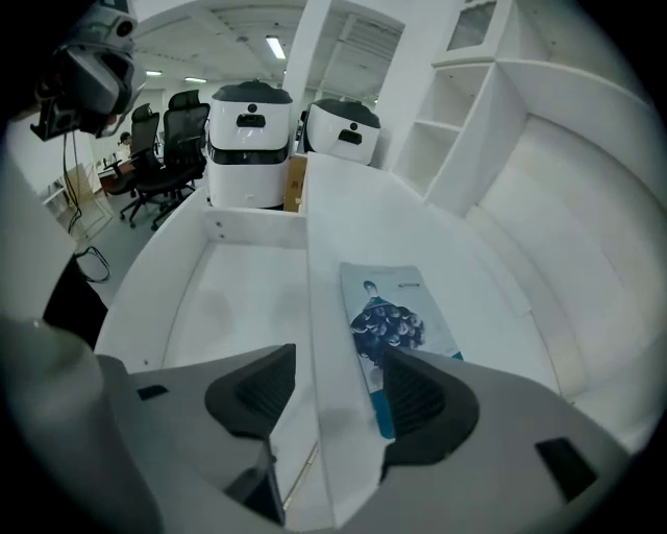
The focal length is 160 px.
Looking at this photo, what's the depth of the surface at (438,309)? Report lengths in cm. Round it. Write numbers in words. sixteen centimetres
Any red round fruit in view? no
